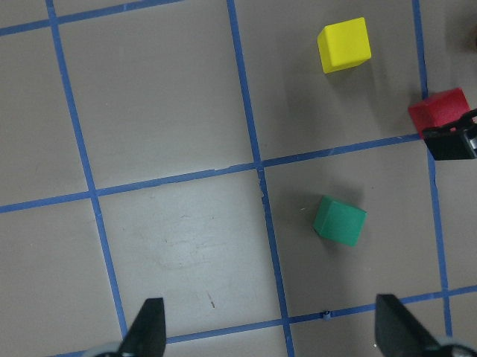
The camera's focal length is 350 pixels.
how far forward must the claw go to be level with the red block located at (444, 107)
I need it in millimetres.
285 mm along the approach axis.
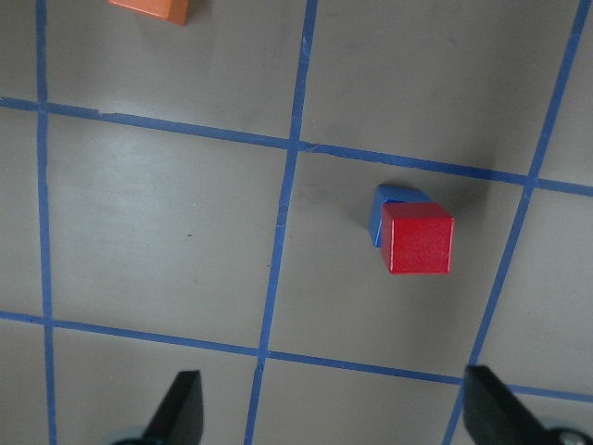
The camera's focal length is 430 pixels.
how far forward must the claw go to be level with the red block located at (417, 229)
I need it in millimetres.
186 mm along the approach axis.
